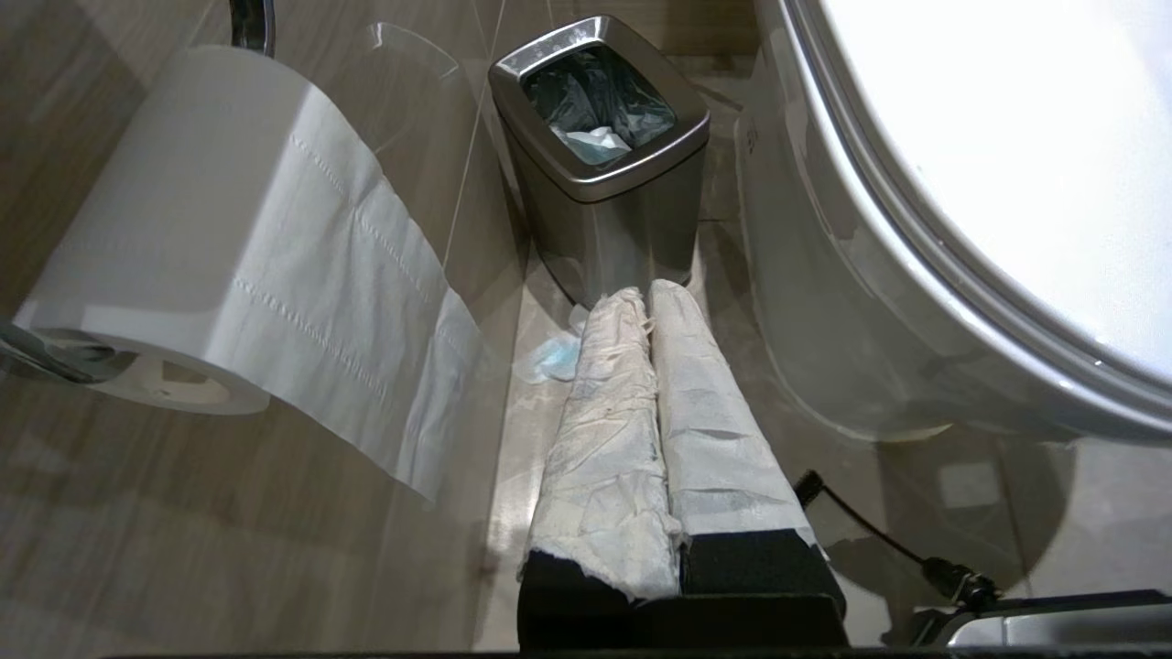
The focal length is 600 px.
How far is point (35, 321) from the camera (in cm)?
15.2
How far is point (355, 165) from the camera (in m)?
0.22
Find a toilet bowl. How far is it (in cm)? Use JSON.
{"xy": [954, 126], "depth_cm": 35.1}
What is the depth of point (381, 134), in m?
0.48
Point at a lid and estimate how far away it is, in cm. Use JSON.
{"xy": [588, 181], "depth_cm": 57.9}
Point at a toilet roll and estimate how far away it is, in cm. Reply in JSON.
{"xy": [193, 271], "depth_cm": 16.6}
